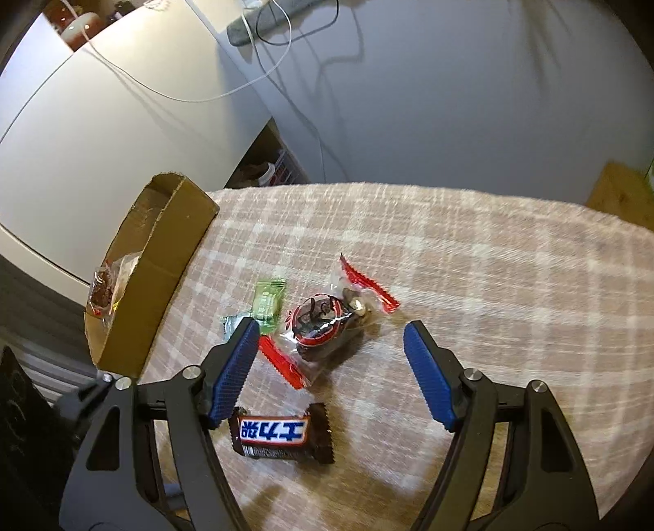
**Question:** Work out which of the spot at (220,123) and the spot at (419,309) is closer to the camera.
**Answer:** The spot at (419,309)

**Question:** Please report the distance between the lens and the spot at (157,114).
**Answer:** 36.4 centimetres

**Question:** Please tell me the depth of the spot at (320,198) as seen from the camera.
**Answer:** 22.3 centimetres

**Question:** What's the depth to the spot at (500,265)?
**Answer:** 13.5 centimetres

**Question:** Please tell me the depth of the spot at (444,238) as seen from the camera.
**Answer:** 15.9 centimetres

